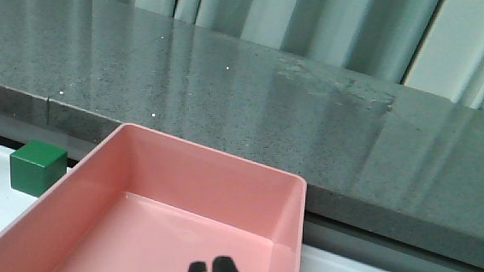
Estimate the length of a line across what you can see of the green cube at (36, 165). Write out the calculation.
Actual size ≈ 6.5 cm
Endpoints: (28, 192), (44, 143)
Size in pixels = √((44 − 28)² + (192 − 143)²) = 52 px
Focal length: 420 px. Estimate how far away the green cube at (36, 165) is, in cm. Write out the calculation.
Depth = focal length × actual size / size in pixels = 420 × 6.5 / 52 = 52.5 cm
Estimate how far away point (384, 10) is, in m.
0.933
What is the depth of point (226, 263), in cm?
11.1
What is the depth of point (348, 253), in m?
0.556
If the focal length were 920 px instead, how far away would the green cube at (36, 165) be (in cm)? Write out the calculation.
Depth = focal length × actual size / size in pixels = 920 × 6.5 / 52 = 115.0 cm
